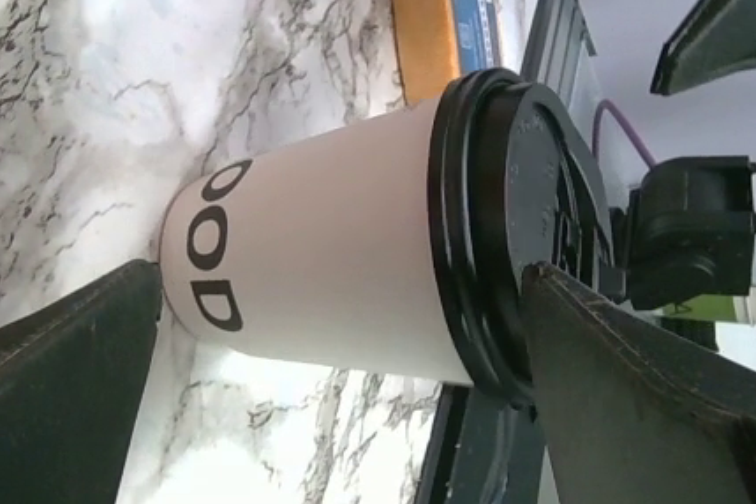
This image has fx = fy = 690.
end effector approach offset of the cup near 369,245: 1.6cm
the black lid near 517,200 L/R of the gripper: right
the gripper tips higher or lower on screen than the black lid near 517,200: lower
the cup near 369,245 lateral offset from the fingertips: 0.7cm to the right
